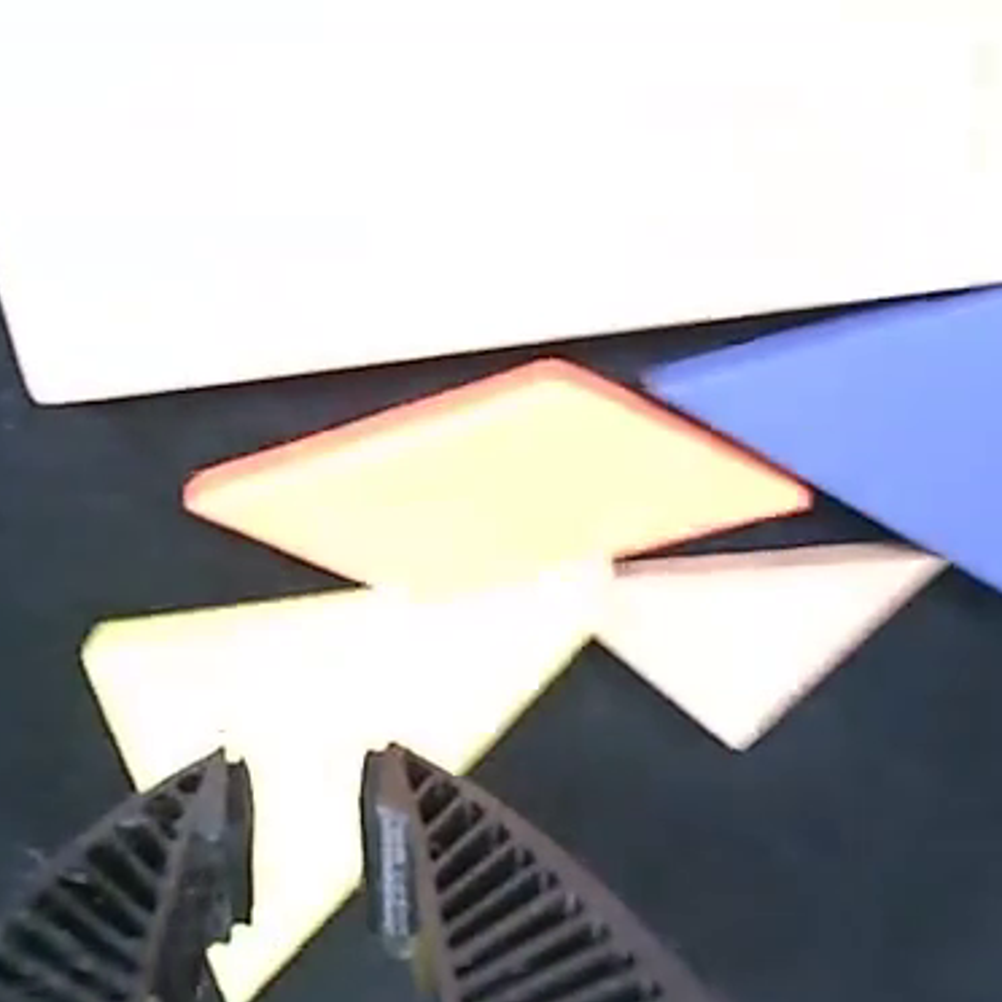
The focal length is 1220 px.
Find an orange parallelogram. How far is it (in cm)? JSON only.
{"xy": [499, 488], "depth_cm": 15.7}
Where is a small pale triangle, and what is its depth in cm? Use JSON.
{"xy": [755, 618], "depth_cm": 16.6}
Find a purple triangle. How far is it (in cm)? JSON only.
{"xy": [957, 435], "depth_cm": 15.1}
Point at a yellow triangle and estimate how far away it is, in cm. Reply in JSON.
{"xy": [340, 690], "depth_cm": 17.4}
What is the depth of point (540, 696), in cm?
17.7
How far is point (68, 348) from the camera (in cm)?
14.9
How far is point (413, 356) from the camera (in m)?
0.154
